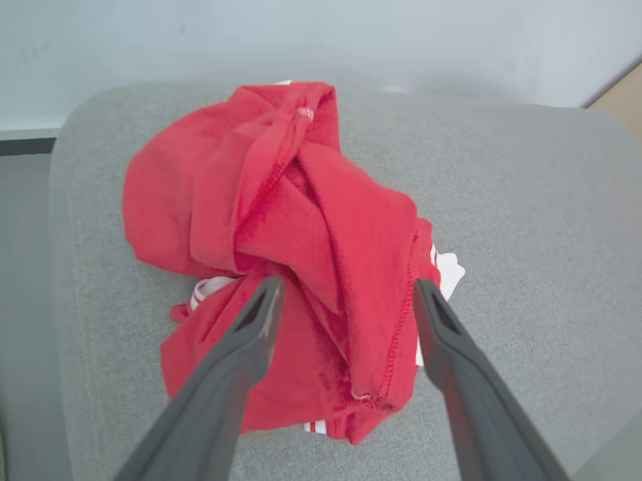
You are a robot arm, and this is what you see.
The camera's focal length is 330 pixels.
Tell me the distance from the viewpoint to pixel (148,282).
250 mm
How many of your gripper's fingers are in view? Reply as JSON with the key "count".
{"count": 2}
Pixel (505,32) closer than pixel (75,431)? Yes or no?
no
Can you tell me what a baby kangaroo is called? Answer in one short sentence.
A baby kangaroo is called a joey.
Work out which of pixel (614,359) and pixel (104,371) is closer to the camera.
pixel (104,371)
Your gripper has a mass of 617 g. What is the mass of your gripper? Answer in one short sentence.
My gripper has a mass of 617 g.
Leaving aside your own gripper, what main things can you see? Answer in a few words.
Crumpled red cloth, grey padded surface
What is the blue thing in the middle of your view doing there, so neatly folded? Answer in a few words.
It's red and crumpled, not blue.
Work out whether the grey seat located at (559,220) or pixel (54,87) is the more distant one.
pixel (54,87)
